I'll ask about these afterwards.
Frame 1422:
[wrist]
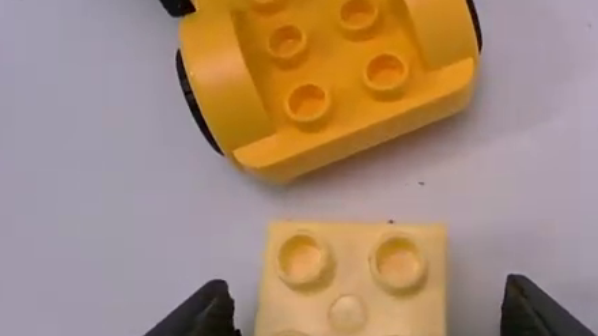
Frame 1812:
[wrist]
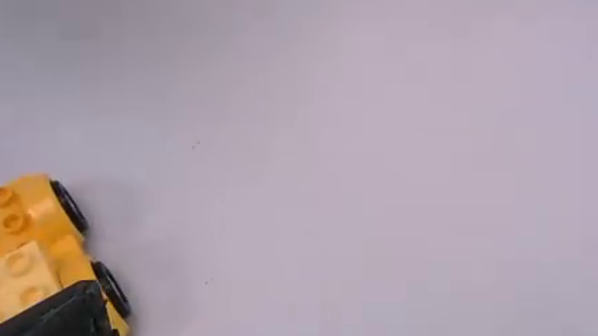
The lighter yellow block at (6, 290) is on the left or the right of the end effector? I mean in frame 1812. Should be left.
